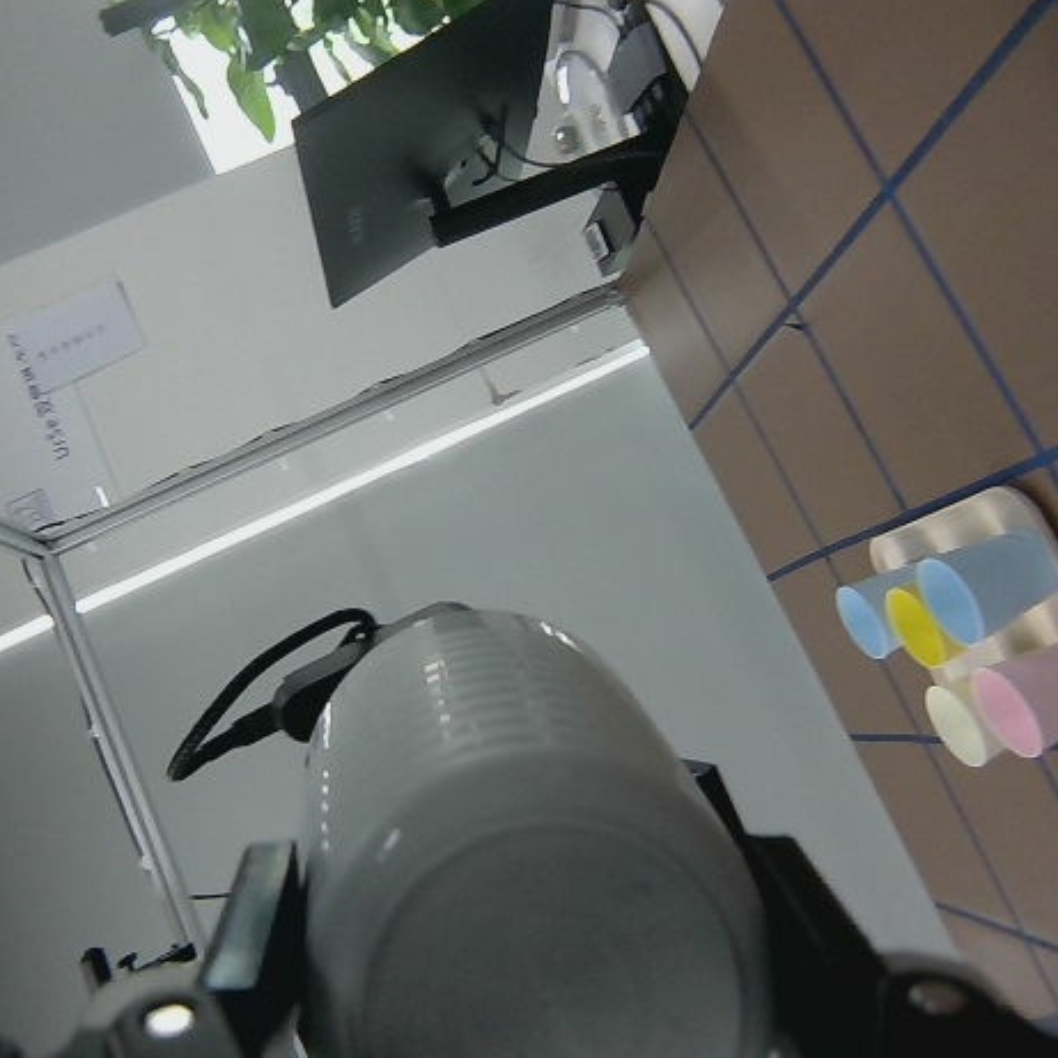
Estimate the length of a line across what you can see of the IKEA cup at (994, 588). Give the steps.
Real span ≈ 6.3 cm
Endpoints: (973, 545), (1011, 621)
Apparent span = √((1011 − 973)² + (621 − 545)²) = 85 px
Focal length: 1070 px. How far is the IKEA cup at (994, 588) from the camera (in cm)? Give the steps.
Depth = focal length × real span / apparent span = 1070 × 6.3 / 85 = 79.3 cm
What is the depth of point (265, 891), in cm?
13.7
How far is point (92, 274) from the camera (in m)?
2.950
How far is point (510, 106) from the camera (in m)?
1.259
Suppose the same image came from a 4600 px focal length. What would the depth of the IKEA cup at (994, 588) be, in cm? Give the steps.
Depth = focal length × real span / apparent span = 4600 × 6.3 / 85 = 340.9 cm
